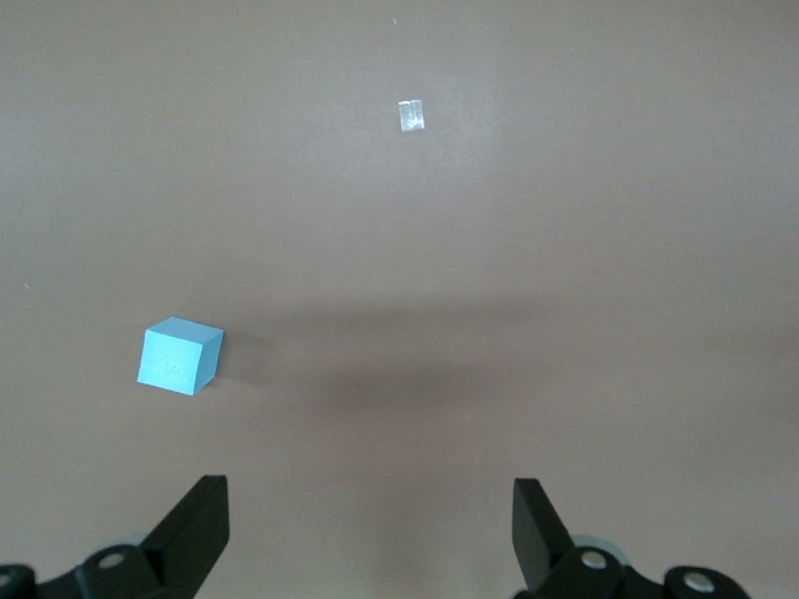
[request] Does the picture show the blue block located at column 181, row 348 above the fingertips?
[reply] Yes.
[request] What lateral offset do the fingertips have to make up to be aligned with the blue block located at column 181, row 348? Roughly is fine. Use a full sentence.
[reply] Seen from the wrist camera, the blue block located at column 181, row 348 is offset from the fingertips by 223 millimetres to the left.
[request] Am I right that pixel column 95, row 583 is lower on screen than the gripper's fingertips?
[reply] Yes.
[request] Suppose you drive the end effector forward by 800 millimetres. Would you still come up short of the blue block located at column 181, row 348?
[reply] No.
